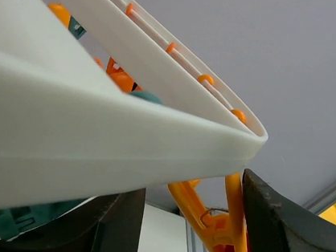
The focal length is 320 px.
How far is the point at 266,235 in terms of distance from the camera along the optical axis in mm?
91

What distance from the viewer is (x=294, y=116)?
2.038ft

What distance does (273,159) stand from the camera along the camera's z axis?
0.687m

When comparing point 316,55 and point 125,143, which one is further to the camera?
point 316,55

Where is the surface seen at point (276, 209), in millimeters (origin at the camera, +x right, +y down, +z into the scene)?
(32, 25, 90)

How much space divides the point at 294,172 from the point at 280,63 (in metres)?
0.292

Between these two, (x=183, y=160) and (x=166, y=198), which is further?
(x=166, y=198)

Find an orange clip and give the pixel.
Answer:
(212,221)

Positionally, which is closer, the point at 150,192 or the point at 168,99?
the point at 168,99

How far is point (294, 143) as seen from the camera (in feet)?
2.170

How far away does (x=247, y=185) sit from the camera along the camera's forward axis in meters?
0.123

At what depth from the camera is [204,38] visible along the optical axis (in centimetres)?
52.4

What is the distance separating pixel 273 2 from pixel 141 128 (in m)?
0.489

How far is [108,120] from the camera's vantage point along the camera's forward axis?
6.6cm

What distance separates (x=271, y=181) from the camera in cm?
72.9

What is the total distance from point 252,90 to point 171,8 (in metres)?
0.212

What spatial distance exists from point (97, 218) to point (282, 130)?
0.611 meters

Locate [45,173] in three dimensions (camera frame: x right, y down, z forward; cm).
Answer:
(-2.4, 1.0, 6.3)
